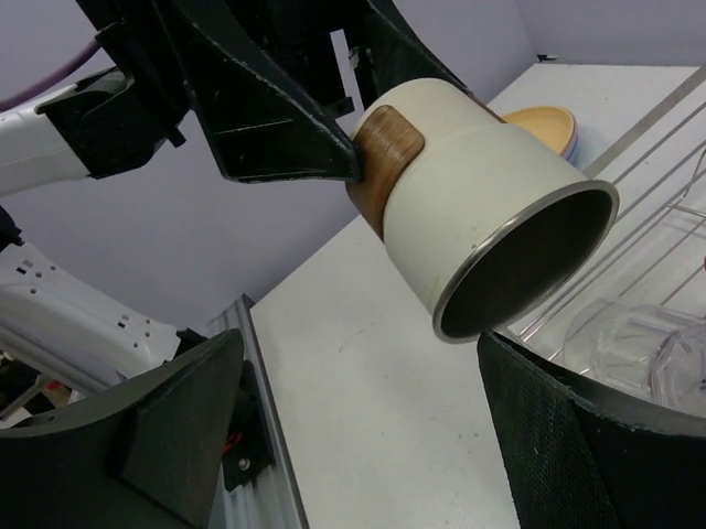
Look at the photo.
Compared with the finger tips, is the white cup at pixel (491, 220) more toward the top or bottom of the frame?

The white cup at pixel (491, 220) is nearer the top of the frame than the finger tips.

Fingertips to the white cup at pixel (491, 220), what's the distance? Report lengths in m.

That's about 0.057 meters.

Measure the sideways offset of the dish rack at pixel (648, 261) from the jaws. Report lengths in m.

0.271 meters to the right.

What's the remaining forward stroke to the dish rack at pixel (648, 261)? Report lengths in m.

0.185 meters along the approach axis.

